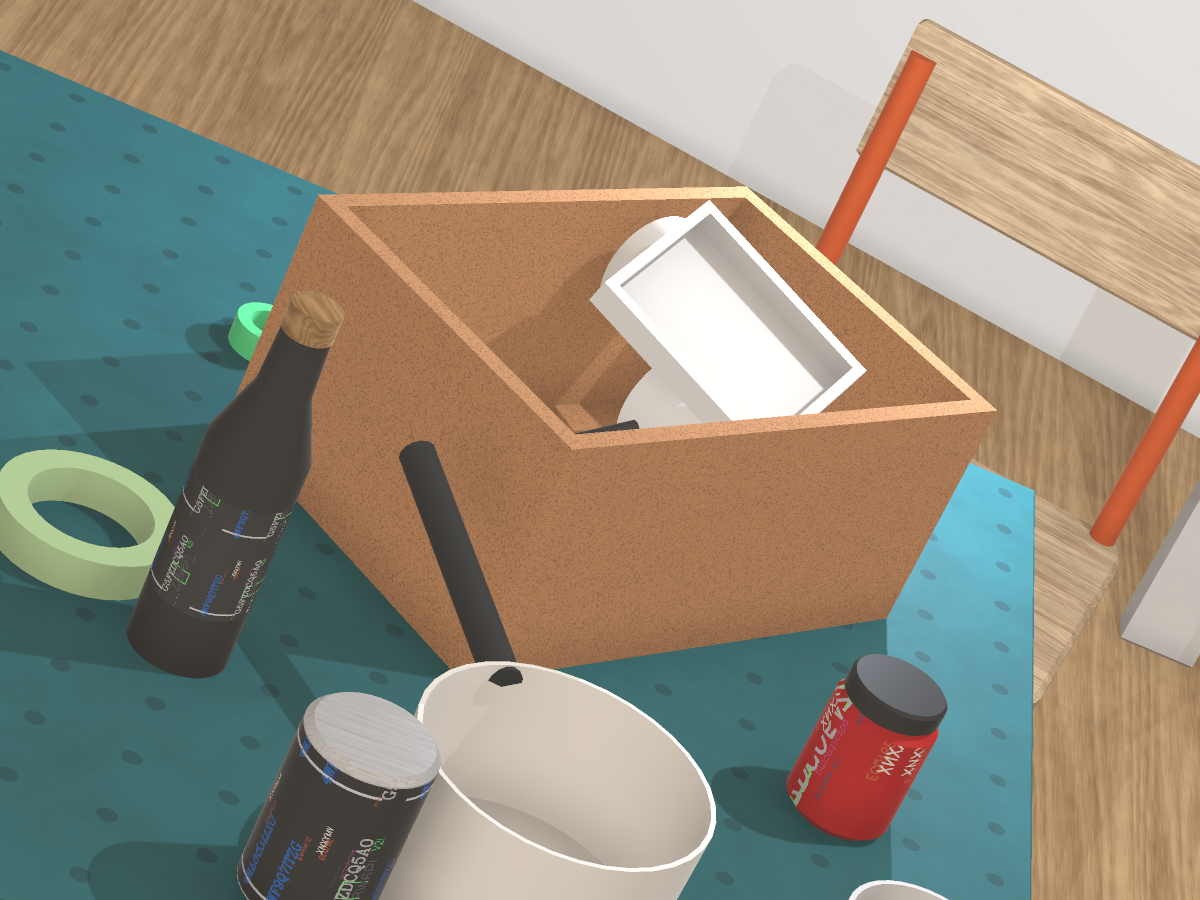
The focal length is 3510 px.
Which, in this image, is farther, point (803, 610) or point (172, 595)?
point (803, 610)

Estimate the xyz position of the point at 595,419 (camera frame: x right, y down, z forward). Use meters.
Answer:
(-0.003, -0.021, 2.386)

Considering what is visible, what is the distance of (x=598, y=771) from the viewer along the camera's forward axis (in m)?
1.939

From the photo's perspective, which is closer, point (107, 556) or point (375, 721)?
point (375, 721)

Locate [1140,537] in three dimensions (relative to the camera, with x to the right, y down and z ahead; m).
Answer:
(0.721, 0.117, 4.683)

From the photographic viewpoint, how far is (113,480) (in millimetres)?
2042

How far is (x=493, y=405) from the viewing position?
6.625ft

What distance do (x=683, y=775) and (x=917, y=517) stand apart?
0.417 m

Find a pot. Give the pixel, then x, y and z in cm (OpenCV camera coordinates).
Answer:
(538, 763), at (-3.4, 17.4, 194.6)

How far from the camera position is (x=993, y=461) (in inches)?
185.04

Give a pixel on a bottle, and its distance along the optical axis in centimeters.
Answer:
[235, 503], 189.1 centimeters

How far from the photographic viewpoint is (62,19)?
470.7cm

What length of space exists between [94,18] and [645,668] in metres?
2.791

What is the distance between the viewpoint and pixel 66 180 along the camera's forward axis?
238.0cm

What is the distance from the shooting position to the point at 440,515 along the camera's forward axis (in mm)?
1974

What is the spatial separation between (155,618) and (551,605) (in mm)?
250

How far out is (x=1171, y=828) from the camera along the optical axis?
13.354ft

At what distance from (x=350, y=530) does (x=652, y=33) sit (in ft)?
10.104

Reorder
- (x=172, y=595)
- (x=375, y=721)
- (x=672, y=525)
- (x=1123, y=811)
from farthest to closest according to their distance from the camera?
(x=1123, y=811)
(x=672, y=525)
(x=172, y=595)
(x=375, y=721)
